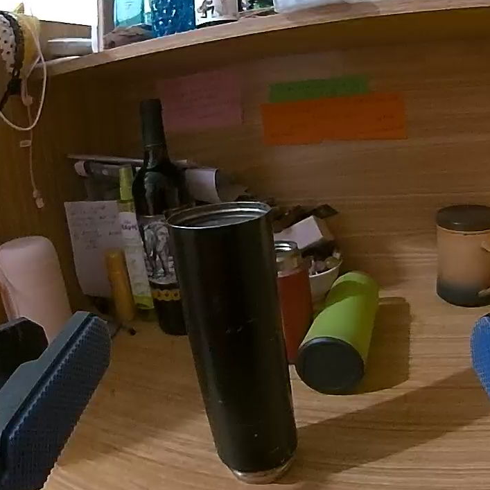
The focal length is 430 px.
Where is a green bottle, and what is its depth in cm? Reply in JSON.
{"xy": [343, 333], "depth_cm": 37.8}
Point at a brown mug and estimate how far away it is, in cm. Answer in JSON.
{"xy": [468, 264], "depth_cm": 49.1}
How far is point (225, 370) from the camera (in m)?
0.25
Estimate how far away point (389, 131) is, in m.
0.58
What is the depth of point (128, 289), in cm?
55.7
